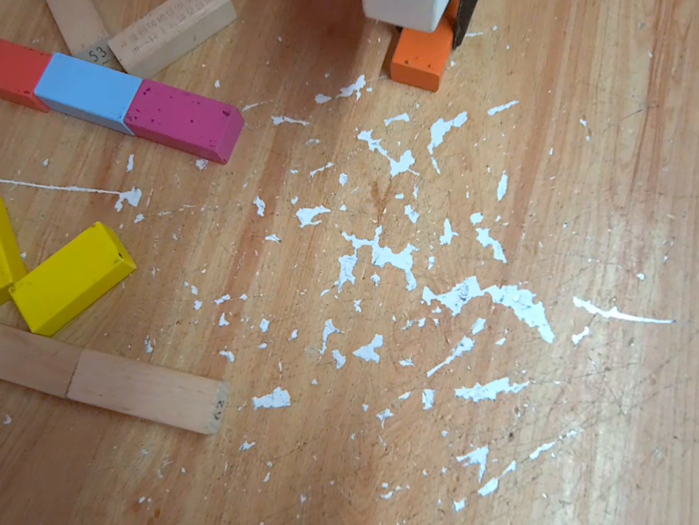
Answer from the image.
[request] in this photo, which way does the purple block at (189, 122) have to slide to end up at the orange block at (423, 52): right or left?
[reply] right
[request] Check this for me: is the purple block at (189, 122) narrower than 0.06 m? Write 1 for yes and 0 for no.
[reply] 1
